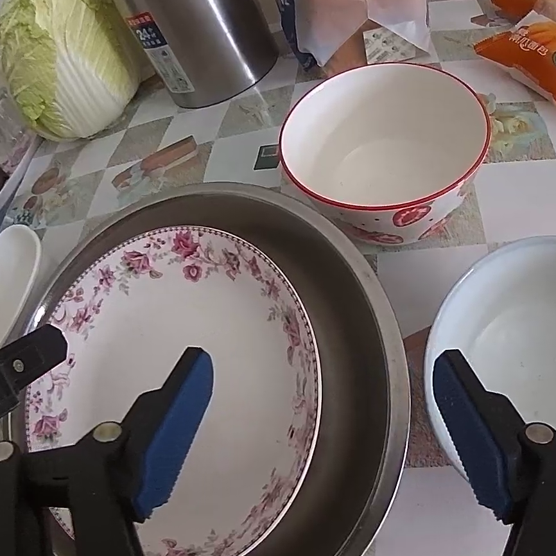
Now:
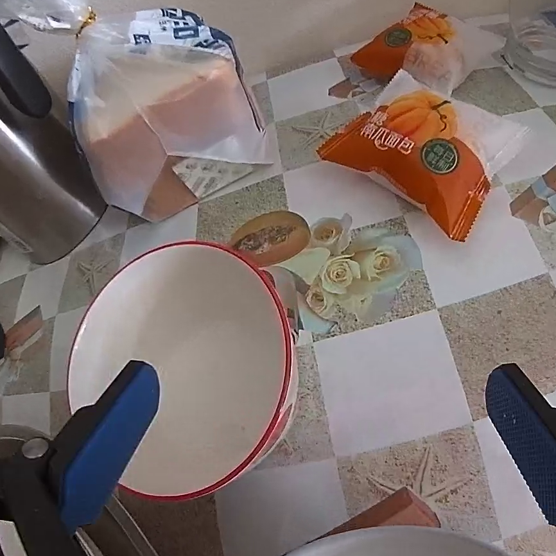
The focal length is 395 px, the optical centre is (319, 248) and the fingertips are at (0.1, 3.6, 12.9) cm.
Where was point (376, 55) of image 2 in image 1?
out of view
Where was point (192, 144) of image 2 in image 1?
[386, 16]
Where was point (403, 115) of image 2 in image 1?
[539, 33]
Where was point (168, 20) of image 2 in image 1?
out of view
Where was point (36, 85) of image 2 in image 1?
out of view
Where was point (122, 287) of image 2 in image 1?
[333, 89]
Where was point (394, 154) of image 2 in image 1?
[533, 54]
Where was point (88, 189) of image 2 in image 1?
[258, 51]
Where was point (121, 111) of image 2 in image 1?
out of view
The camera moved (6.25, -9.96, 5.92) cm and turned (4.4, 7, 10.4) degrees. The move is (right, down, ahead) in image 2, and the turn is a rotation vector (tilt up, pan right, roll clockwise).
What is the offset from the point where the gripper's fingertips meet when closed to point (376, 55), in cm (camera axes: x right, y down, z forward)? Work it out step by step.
Match in image 1: out of view, so can't triangulate
Depth ≈ 27.5 cm
Right of the camera ≈ 4.4 cm
Down from the camera ≈ -14.8 cm
Offset = (right, down, depth) - fingertips = (4.4, -14.8, 27.5) - (0.1, 3.6, 12.9) = (4.3, -18.4, 14.6) cm
Would closing now pinch that exact spot? no
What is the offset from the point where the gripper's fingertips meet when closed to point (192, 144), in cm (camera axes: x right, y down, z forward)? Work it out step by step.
Match in image 1: (386, 16)
Lens distortion: too large to triangulate
Depth ≈ 22.1 cm
Right of the camera ≈ -7.5 cm
Down from the camera ≈ -6.2 cm
Offset = (right, down, depth) - fingertips = (-7.5, -6.2, 22.1) - (0.1, 3.6, 12.9) = (-7.6, -9.8, 9.2) cm
Would closing now pinch that exact spot? no
